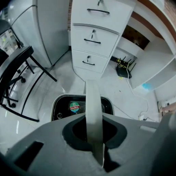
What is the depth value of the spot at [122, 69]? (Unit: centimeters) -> ~78.9 centimeters.
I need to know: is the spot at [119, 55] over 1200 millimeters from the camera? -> No.
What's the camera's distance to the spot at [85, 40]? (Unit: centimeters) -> ~32.1 centimeters.
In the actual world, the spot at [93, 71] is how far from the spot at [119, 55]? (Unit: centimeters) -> ~68.7 centimeters.
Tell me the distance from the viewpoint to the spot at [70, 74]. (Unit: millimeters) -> ~673 millimeters.
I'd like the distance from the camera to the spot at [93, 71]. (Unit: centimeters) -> ~57.4 centimeters.
